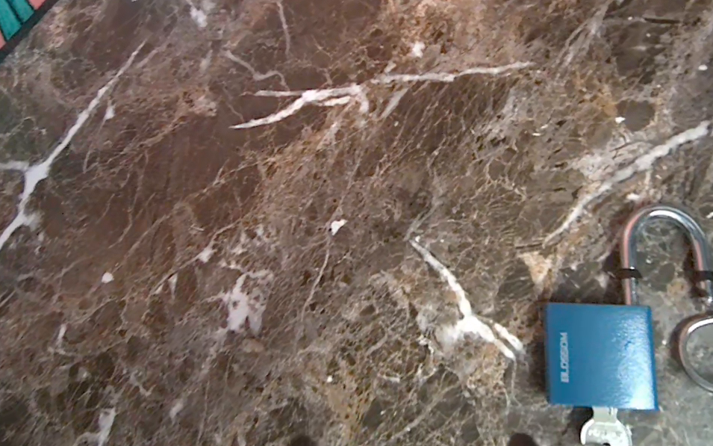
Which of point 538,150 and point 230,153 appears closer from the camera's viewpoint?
point 538,150

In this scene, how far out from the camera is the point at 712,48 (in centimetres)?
22.4

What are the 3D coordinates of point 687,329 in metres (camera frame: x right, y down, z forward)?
(0.144, 0.043, 0.208)

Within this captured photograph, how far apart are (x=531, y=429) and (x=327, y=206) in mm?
140

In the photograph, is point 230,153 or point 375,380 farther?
point 230,153

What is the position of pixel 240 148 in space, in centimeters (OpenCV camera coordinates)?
(-6.4, -4.1, 29.3)

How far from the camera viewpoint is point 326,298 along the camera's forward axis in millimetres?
263

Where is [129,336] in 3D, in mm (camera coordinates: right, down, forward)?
(-120, 56, 293)

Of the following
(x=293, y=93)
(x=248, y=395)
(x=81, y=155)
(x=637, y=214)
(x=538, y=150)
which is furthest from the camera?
(x=81, y=155)

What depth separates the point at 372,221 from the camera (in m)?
0.262

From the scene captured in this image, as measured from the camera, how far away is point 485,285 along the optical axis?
0.789 feet

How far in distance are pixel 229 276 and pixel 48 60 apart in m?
0.196

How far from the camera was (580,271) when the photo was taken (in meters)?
0.228

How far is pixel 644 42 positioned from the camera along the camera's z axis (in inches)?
9.24

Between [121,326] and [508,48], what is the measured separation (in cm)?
25.3

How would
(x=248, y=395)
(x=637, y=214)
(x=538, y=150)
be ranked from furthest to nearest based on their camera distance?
(x=248, y=395), (x=538, y=150), (x=637, y=214)

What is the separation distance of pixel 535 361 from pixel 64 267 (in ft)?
0.871

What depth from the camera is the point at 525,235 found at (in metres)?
0.238

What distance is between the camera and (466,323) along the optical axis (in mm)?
240

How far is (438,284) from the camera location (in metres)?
0.247

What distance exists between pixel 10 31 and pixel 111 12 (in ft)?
0.357

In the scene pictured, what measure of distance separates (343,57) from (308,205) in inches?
3.20

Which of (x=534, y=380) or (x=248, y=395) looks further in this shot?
(x=248, y=395)
